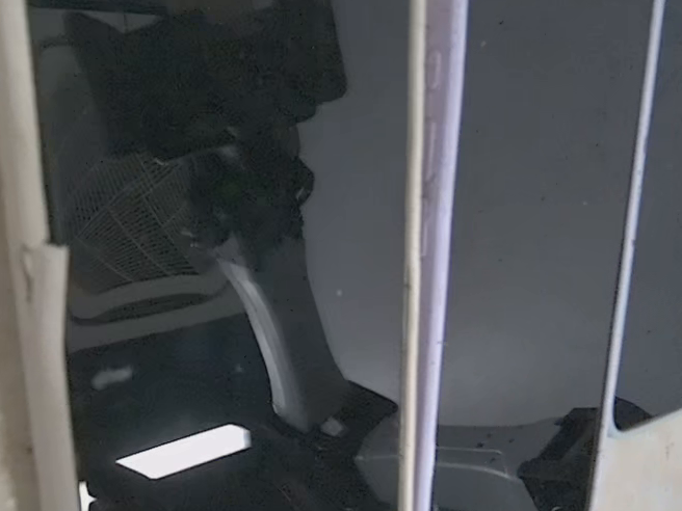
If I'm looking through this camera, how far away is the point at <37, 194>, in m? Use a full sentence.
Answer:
Looking through the camera, the point at <37, 194> is about 0.090 m away.
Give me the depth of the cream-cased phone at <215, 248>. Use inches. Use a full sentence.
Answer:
Relative to the camera, the cream-cased phone at <215, 248> sits at a depth of 4.4 in.
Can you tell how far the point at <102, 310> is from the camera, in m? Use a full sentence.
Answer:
Seen from the camera, the point at <102, 310> lies at a depth of 0.097 m.
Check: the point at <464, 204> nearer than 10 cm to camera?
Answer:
No
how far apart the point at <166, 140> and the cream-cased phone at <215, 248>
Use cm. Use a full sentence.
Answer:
Taking depth into account, the point at <166, 140> and the cream-cased phone at <215, 248> are 1.8 cm apart.
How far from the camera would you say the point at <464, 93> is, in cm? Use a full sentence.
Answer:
The camera is separated from the point at <464, 93> by 14.5 cm.
